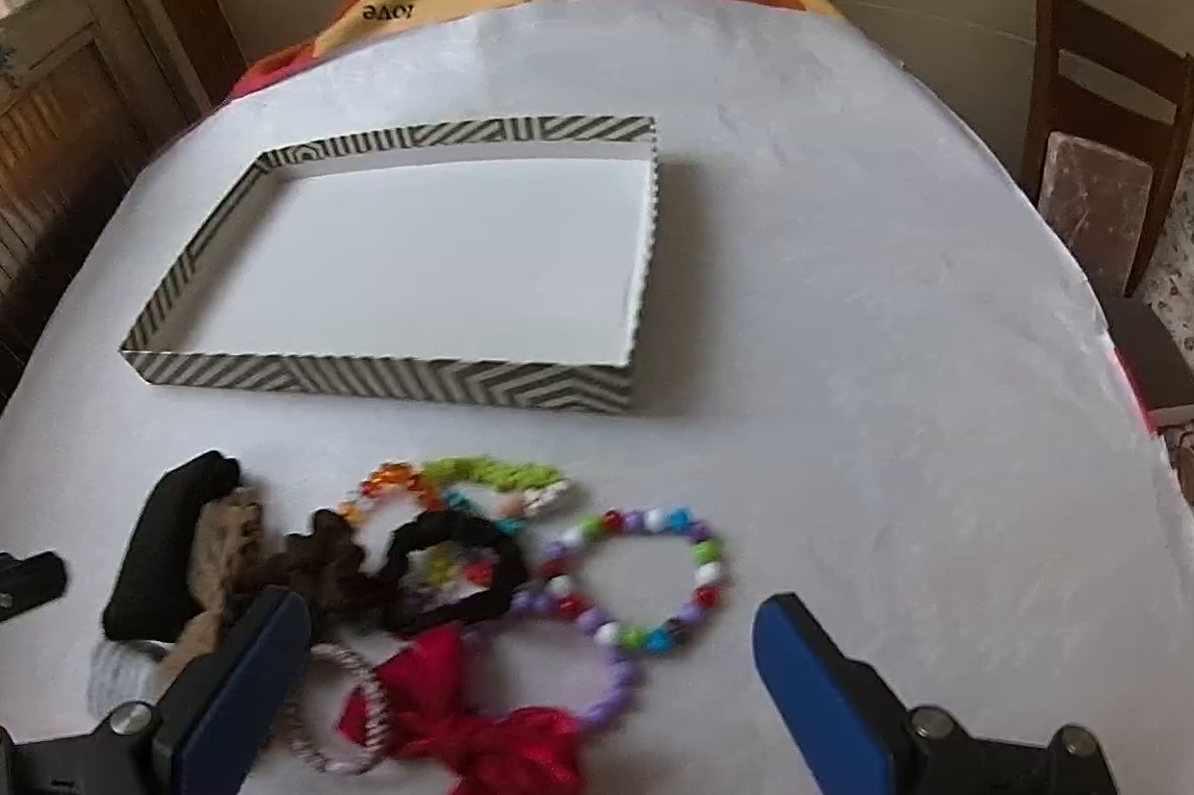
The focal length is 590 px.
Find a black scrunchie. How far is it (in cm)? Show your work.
Position in the image: (431, 528)
Edge pixels: (436, 510), (460, 621)
Size in pixels = sqrt((460 - 436)^2 + (621 - 510)^2) = 114 px
True size: about 4.6 cm
Distance from the camera = focal length * true size / size in pixels = 590 * 4.6 / 114 = 23.8 cm
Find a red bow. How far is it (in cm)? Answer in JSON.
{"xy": [522, 780], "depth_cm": 17.4}
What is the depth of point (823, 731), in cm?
7.7
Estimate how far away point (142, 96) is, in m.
0.61
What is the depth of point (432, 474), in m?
0.27
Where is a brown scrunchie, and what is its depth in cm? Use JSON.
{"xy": [319, 567], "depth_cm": 22.8}
